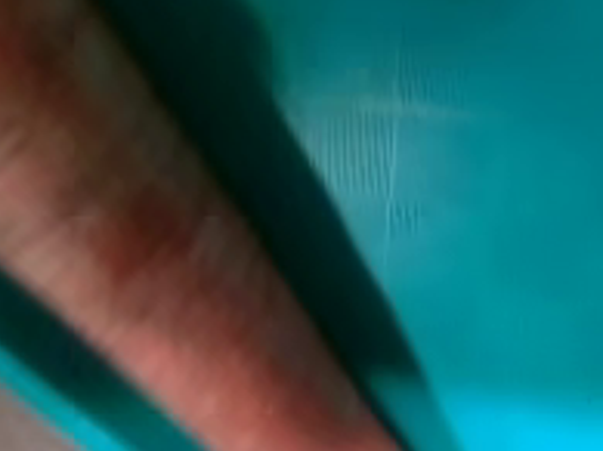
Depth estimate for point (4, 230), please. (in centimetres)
11.1cm

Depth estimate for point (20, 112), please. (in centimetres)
10.6cm

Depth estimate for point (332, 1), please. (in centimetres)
11.7cm

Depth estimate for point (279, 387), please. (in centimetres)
12.8cm

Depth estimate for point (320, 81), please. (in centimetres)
12.3cm

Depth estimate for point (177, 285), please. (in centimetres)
11.8cm

